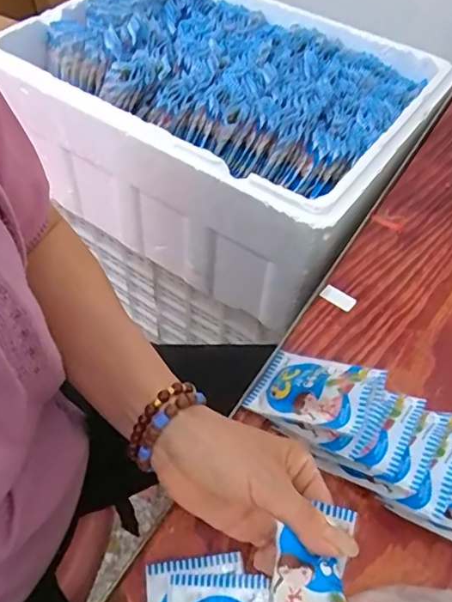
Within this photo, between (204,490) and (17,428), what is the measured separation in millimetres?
124

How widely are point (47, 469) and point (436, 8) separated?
3.506ft

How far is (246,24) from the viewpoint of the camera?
84.5 cm

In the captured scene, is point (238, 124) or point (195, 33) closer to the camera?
point (238, 124)

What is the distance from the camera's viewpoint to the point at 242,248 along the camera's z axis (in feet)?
2.110

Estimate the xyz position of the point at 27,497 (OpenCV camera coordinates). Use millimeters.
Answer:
(-144, 143, 392)

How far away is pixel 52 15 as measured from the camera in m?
0.785

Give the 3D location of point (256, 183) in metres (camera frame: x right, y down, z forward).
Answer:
(0.033, -0.127, 0.572)

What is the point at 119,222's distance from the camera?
770mm

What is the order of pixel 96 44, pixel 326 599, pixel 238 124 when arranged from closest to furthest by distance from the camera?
pixel 326 599
pixel 238 124
pixel 96 44

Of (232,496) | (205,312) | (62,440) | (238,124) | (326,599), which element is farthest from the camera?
(205,312)

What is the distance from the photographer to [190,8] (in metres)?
0.877

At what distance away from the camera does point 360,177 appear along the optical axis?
60.5cm

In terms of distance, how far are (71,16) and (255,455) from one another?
0.763 m

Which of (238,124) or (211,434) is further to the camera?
(238,124)

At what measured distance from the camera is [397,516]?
0.404 m

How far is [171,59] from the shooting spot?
31.25 inches

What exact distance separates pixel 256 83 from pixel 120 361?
525 mm

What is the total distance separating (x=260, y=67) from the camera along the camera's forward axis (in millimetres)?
759

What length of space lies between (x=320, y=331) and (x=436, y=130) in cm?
37.7

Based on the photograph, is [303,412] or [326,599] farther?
[303,412]

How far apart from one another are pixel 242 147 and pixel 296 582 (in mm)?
568

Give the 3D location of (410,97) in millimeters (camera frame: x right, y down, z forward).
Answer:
(248, -274, 713)
